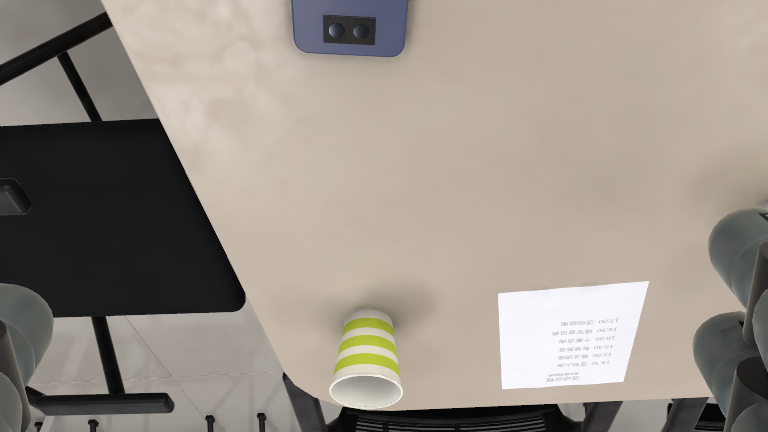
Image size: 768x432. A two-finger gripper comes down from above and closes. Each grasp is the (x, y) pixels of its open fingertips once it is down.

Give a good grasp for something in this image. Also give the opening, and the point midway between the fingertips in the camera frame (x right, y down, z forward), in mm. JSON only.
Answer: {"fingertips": [[323, 363], [410, 366]], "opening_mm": 90, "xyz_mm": [-17, 153, 638]}

